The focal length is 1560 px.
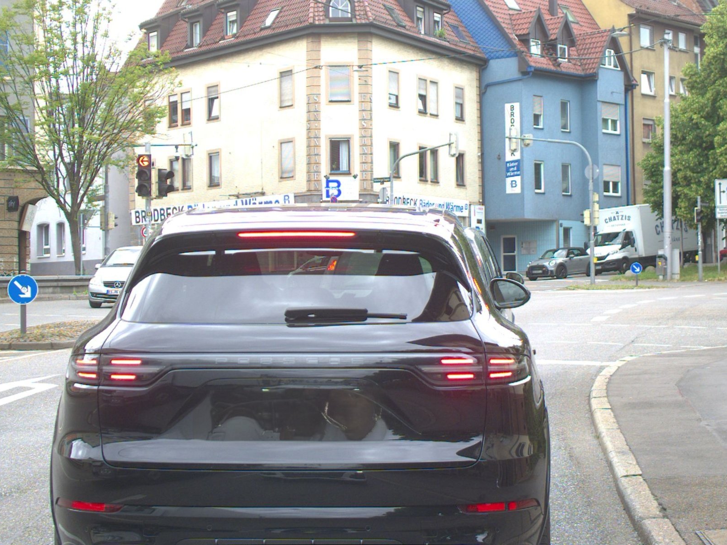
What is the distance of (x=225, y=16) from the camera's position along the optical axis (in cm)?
7618

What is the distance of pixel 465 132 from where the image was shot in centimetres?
7606

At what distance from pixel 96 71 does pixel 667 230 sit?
35.6 m

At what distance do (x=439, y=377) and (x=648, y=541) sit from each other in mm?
2650

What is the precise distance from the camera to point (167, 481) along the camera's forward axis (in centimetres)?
559

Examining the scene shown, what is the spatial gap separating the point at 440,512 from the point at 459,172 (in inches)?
2761

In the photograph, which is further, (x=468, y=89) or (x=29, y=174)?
(x=468, y=89)

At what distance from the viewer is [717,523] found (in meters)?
8.00

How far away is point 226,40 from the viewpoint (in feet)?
245

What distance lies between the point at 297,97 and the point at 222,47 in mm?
6280

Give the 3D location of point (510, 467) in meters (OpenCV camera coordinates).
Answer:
(0.52, 0.69, 5.56)

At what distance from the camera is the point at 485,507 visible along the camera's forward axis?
5.66 meters

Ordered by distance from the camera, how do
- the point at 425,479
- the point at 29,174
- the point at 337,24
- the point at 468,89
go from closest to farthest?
the point at 425,479
the point at 29,174
the point at 337,24
the point at 468,89

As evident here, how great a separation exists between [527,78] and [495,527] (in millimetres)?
73614

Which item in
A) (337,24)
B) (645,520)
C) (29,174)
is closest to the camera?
(645,520)

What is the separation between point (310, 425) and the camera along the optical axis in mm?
5591

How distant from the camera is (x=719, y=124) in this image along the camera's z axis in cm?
6427

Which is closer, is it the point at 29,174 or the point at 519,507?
the point at 519,507

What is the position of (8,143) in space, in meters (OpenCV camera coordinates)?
(-11.60, -4.18, 50.61)

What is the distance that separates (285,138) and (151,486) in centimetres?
6608

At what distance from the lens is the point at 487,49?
77.4m

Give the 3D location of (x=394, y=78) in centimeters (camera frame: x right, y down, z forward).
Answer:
(141, -870, 7023)

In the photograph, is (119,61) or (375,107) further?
(375,107)
